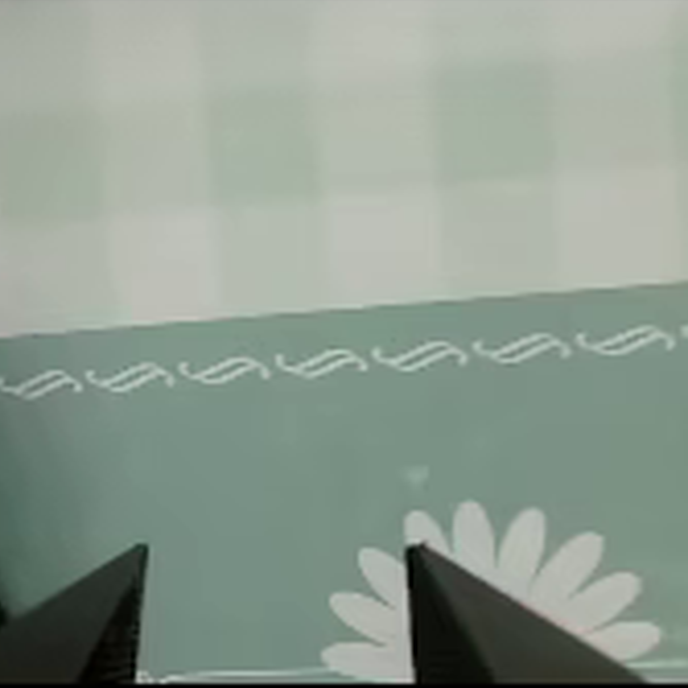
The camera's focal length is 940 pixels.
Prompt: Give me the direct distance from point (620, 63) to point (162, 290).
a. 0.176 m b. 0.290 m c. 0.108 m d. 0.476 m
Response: a

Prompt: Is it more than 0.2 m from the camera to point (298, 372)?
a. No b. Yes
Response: b

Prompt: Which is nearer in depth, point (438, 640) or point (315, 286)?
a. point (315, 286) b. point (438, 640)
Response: b

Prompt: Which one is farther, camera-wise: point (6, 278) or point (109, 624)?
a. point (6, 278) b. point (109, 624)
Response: a

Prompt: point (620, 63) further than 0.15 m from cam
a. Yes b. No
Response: a

